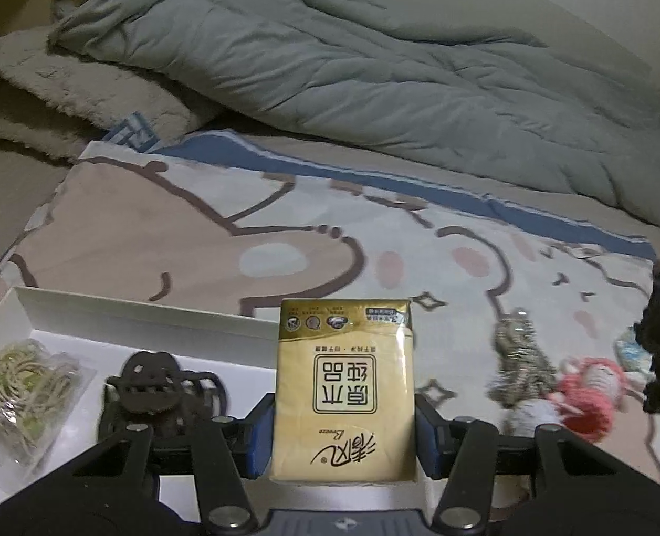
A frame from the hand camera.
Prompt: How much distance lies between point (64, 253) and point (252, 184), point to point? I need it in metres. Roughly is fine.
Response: They're about 0.22 m apart.

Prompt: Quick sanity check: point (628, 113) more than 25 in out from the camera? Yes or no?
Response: yes

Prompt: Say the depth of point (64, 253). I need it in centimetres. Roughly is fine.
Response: I'd say 31 cm.

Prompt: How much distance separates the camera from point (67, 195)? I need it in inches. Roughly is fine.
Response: Point (67, 195) sits about 14 in away.

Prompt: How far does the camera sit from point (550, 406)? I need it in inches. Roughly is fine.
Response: Estimated at 10 in.

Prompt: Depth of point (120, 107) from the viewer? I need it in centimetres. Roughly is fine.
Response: Roughly 46 cm.

